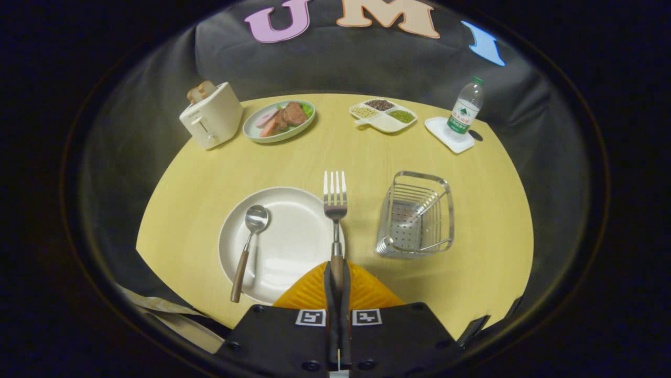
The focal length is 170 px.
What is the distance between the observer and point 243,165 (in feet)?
1.221

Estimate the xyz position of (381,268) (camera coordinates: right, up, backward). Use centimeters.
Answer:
(6.6, -12.9, -24.1)

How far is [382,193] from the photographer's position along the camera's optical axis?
0.311 meters

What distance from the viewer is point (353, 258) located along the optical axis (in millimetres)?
253

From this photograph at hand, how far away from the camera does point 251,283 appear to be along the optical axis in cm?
22.4

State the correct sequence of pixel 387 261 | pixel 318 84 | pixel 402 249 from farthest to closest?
1. pixel 318 84
2. pixel 387 261
3. pixel 402 249

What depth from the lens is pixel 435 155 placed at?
354 mm

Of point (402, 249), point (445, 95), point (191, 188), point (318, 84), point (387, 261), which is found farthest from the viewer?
point (318, 84)

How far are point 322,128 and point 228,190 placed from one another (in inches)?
11.66

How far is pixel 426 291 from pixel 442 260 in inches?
2.58

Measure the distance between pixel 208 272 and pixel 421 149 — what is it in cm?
56.6

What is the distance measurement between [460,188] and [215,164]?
61.9 centimetres

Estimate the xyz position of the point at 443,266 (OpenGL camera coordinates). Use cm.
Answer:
(17.8, -13.8, -22.9)

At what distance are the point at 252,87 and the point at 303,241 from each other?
0.844 metres

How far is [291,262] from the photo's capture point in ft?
0.818

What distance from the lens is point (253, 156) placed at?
0.385 m

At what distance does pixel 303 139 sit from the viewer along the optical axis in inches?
15.96

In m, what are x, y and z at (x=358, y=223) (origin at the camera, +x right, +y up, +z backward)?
(0.033, -0.054, -0.284)

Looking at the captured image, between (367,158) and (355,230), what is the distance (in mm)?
181

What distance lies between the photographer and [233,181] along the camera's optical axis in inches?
13.65

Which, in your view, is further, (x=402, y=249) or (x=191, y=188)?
(x=191, y=188)

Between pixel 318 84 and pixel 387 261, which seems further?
pixel 318 84

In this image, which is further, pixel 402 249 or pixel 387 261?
pixel 387 261
